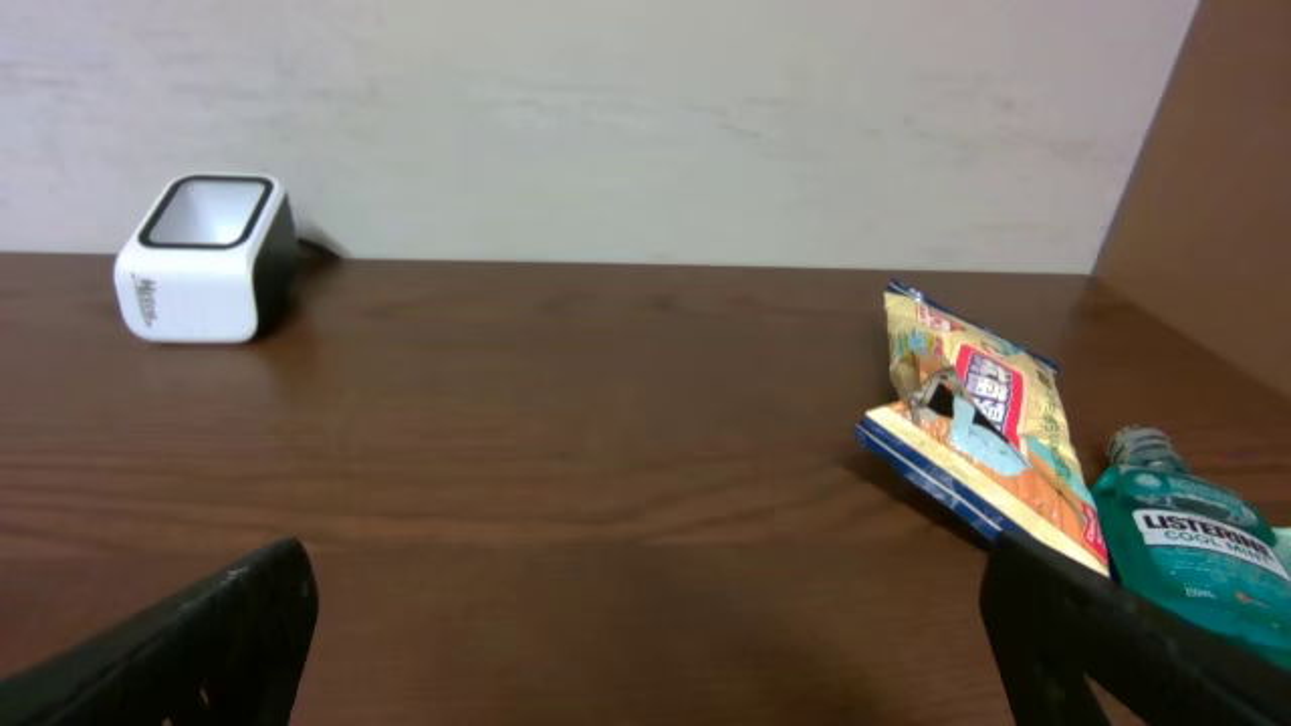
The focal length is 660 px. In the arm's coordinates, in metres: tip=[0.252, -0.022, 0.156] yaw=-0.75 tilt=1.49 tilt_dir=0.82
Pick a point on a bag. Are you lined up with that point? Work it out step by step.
Bag: pixel (977, 428)
Going straight down, the gripper lands: below the image
Error right in the image ≈ 0.165 m
Error up in the image ≈ 0.192 m
Image right, in the arm's axes = (cos(yaw), sin(yaw)) = (cos(-0.75), sin(-0.75)) = (0.732, -0.682)
Image up, in the arm's axes = (-sin(yaw), cos(yaw)) = (0.682, 0.732)
Move = error right × image right + error up × image up = 0.165 × (0.732, -0.682) + 0.192 × (0.682, 0.732) = (0.252, 0.028) m
New position = tip + move = (0.252, -0.022) + (0.252, 0.028) = (0.504, 0.006) m
Distance to move = √(0.252² + 0.028²) = 0.254 m
Lined up (within 0.02 m)? 0.254 ≥ 0.02, so no
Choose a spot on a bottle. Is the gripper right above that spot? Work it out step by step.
Bottle: pixel (1195, 561)
Going straight down, the gripper lands: below the image
Error right in the image ≈ 0.241 m
Error up in the image ≈ 0.134 m
Image right, in the arm's axes = (cos(yaw), sin(yaw)) = (cos(-0.75), sin(-0.75)) = (0.732, -0.682)
Image up, in the arm's axes = (-sin(yaw), cos(yaw)) = (0.682, 0.732)
Move = error right × image right + error up × image up = 0.241 × (0.732, -0.682) + 0.134 × (0.682, 0.732) = (0.268, -0.066) m
New position = tip + move = (0.252, -0.022) + (0.268, -0.066) = (0.520, -0.088) m
Distance to move = √(0.268² + (-0.066)²) = 0.276 m
Lined up (within 0.02 m)? 0.276 ≥ 0.02, so no
